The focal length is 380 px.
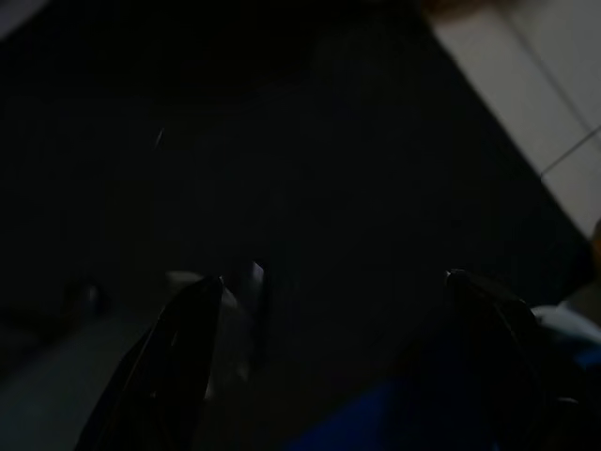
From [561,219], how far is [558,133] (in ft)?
0.477

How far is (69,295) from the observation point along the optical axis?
59.2 centimetres

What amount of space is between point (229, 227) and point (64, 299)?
28.5 centimetres

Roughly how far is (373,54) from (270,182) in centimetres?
26.6

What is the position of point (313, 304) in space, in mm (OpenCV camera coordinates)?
(21, 134, 614)

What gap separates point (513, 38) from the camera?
619 mm

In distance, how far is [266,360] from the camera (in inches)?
24.47

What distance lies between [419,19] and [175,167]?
1.528 feet

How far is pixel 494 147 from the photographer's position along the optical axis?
0.621 meters

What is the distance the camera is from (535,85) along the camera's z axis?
0.624m

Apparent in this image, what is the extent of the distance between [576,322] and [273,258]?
43.6cm

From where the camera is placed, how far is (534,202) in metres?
0.627

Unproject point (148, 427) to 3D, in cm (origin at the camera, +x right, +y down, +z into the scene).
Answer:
(-2.7, 3.6, 6.6)

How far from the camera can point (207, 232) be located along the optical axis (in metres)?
0.605

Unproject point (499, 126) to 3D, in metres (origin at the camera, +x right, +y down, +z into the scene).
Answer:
(0.333, -0.162, 0.622)

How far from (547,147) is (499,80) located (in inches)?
5.54

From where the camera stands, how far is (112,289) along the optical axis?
0.599 metres

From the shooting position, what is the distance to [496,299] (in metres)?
0.085
